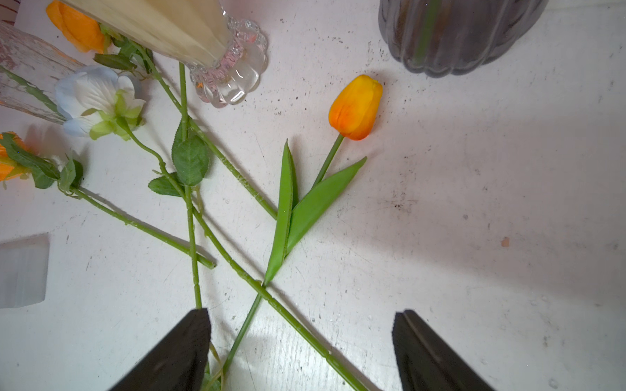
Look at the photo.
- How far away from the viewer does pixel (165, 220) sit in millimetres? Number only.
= 256
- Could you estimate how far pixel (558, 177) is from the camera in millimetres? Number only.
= 158
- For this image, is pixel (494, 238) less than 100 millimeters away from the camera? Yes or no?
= no
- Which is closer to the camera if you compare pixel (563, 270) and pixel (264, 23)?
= pixel (563, 270)
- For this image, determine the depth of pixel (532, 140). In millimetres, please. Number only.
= 164
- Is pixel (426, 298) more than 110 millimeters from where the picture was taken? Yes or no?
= yes
